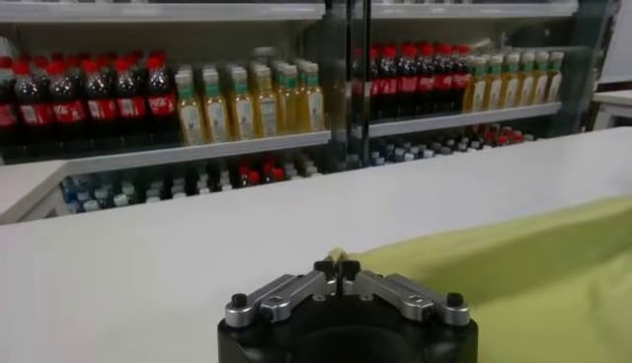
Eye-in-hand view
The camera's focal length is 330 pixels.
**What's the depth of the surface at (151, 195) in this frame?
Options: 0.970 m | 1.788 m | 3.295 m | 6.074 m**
0.970 m

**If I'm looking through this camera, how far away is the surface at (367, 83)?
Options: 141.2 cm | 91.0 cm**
91.0 cm

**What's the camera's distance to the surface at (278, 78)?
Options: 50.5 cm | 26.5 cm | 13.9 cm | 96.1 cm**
96.1 cm

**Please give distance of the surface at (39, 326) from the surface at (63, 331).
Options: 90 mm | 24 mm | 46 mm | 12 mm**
24 mm

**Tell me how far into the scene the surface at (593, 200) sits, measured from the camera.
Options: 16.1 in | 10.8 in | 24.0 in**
16.1 in

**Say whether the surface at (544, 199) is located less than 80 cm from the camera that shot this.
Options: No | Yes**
Yes

